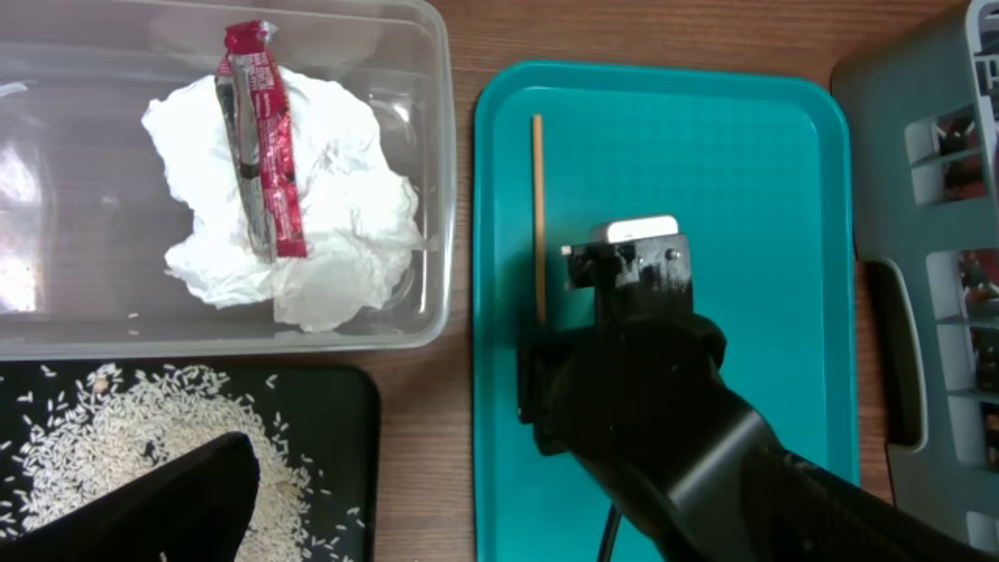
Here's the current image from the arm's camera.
1. Camera-to-red wrapper range?
(a) 42.2 centimeters (b) 25.1 centimeters
b
2. how far left right up down to get on the red wrapper
(a) right by 12.6 centimeters, up by 7.2 centimeters (b) left by 12.6 centimeters, down by 7.2 centimeters (c) left by 12.6 centimeters, up by 7.2 centimeters (d) right by 12.6 centimeters, down by 7.2 centimeters
c
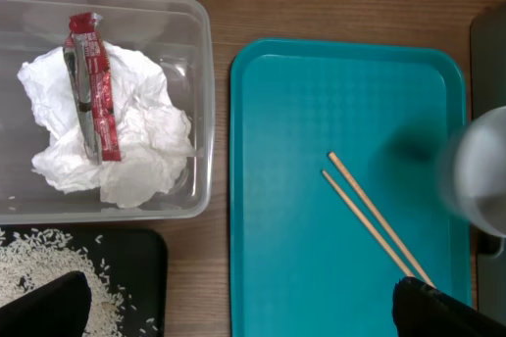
3. Camera-to-red wrapper range?
(a) 6.7 centimeters (b) 12.9 centimeters (c) 47.6 centimeters (d) 24.8 centimeters
d
4. how far left right up down to get on the red wrapper
(a) left by 12.5 centimeters, up by 6.4 centimeters (b) right by 12.5 centimeters, down by 6.4 centimeters (c) right by 12.5 centimeters, up by 6.4 centimeters (d) left by 12.5 centimeters, down by 6.4 centimeters
a
